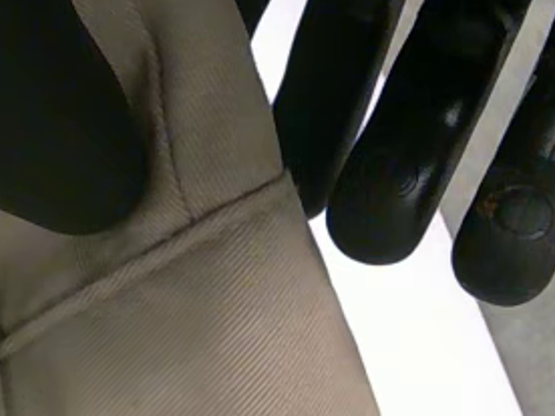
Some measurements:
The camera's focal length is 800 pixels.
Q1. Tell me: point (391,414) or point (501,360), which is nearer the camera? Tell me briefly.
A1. Point (391,414), by the look of it.

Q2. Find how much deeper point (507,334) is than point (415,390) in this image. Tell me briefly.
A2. Around 14.1 centimeters, I think.

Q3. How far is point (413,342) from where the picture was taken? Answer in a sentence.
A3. Point (413,342) sits about 56.3 centimeters away.

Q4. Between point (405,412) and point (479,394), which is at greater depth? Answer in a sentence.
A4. My answer is point (479,394).

